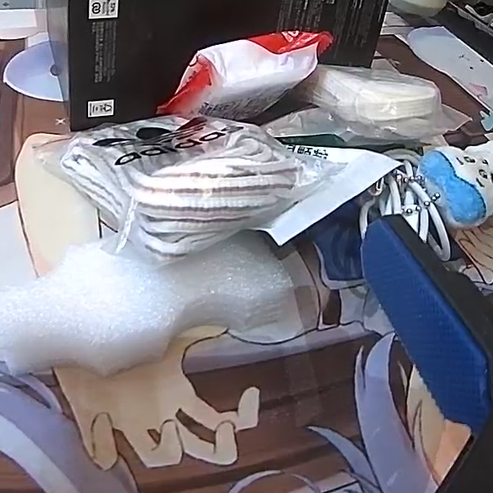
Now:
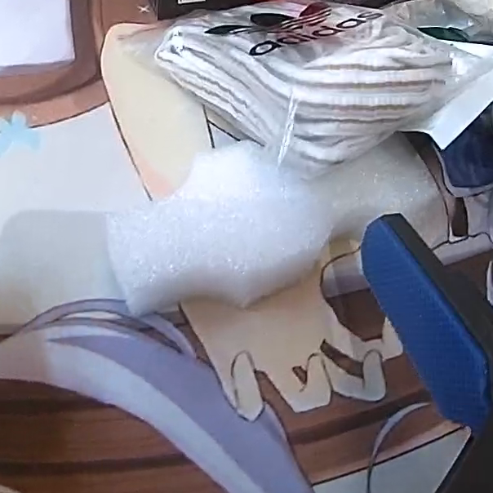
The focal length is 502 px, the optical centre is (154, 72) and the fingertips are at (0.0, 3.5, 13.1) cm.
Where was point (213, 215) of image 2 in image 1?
[74, 295]
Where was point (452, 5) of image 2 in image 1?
[334, 113]
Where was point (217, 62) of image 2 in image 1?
[102, 170]
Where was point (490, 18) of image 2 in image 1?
[364, 123]
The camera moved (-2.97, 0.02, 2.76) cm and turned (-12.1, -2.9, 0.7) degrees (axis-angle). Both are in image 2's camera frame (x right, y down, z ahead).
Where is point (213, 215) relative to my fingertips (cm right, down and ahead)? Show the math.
Match in image 1: (74, 295)
Lens distortion: too large to triangulate
Depth ≈ 11.8 cm
Right of the camera = (x - centre x) · depth / focal length = (213 - 154) · 11.8 / 502 = 1.4 cm
Down from the camera = (y - centre y) · depth / focal length = (215 - 72) · 11.8 / 502 = 3.4 cm
Offset = (right, down, depth) - fingertips = (1.4, 3.4, 11.8) - (0.0, 3.5, 13.1) = (1.4, -0.1, -1.3) cm
Between the fingers? yes
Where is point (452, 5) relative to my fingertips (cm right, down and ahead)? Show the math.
Match in image 1: (334, 113)
Lens distortion: too large to triangulate
Depth ≈ 16.5 cm
Right of the camera ≈ 11.3 cm
Down from the camera ≈ -2.5 cm
Offset = (right, down, depth) - fingertips = (11.3, -2.5, 16.5) - (0.0, 3.5, 13.1) = (11.3, -6.0, 3.4) cm
Between the fingers? no
